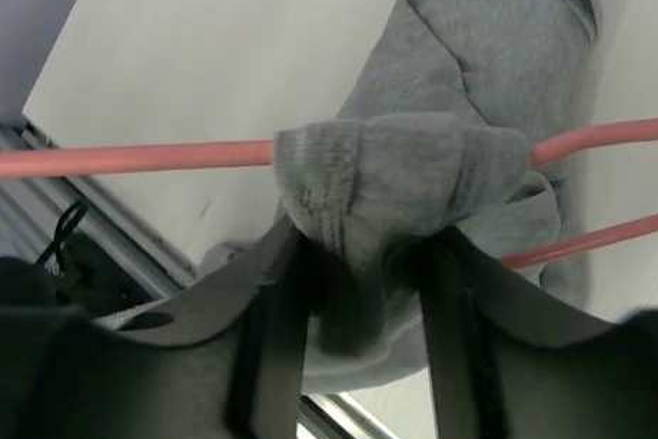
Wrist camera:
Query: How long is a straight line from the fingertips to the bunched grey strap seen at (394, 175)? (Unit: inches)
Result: 1.5in
